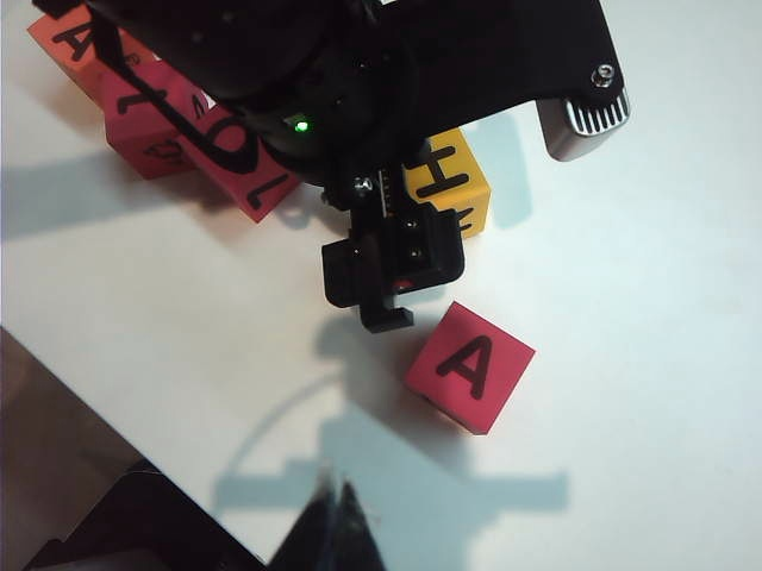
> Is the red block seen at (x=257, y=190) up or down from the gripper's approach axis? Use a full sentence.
To aim directly at the red block seen at (x=257, y=190), the end effector must shift, in its own frame, down.
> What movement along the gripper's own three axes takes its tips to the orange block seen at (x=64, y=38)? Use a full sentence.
Your fingertips get to the orange block seen at (x=64, y=38) if you move the hand 204 mm to the left, 34 mm up and 310 mm forward.
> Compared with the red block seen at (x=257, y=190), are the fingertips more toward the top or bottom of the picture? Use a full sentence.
The fingertips are closer to the bottom edge than the red block seen at (x=257, y=190).
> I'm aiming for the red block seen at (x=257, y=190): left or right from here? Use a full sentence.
Measured against the claw, the red block seen at (x=257, y=190) lies left.
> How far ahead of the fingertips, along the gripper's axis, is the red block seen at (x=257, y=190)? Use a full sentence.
Only counting the approach direction, the red block seen at (x=257, y=190) is forward of the fingertip plane by 245 mm.
